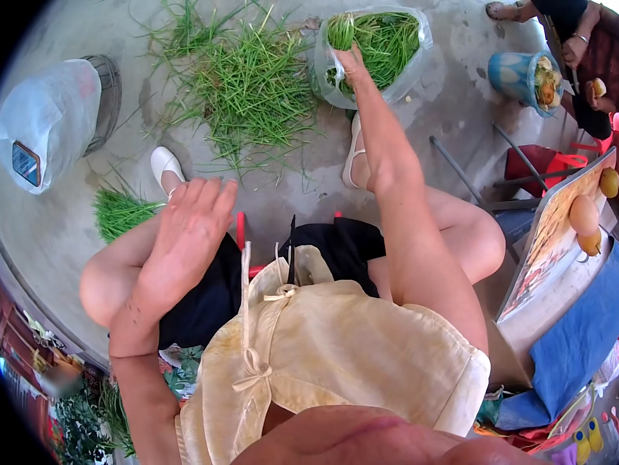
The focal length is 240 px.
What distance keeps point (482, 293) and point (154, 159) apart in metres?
1.01

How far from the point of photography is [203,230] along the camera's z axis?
229 mm

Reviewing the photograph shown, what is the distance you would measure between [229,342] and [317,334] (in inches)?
4.66

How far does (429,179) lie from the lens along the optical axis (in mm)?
796

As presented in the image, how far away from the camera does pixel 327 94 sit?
0.46m

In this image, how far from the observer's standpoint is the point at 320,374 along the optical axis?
6.86 inches

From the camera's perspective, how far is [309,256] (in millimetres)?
472

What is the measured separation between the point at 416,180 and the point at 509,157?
782 millimetres

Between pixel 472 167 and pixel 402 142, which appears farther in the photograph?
pixel 472 167

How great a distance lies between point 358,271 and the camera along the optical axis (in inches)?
17.35

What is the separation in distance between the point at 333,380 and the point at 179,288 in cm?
17.4

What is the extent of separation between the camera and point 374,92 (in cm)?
37.7

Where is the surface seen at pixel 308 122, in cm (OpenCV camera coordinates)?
(-0.9, -30.2, 60.6)

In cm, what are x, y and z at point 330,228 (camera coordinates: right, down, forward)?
(5.1, -0.9, 58.1)

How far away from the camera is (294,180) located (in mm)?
705

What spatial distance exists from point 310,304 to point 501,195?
1159mm

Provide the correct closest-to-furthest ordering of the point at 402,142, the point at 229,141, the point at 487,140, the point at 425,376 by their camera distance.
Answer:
the point at 425,376 → the point at 402,142 → the point at 229,141 → the point at 487,140

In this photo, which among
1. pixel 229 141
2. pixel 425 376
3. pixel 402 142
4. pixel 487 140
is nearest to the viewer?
pixel 425 376

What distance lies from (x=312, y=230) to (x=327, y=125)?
30.1 cm

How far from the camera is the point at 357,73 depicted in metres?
0.38

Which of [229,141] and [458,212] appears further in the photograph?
[229,141]

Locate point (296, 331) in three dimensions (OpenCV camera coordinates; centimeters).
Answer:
(-1.4, 9.9, 22.5)

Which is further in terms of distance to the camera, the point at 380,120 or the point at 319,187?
the point at 319,187
